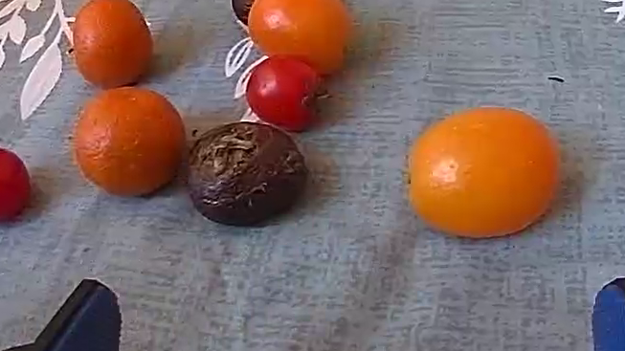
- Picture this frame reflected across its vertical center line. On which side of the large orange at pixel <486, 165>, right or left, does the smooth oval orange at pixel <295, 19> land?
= right
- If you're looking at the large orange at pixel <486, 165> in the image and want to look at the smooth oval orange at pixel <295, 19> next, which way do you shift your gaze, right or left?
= left
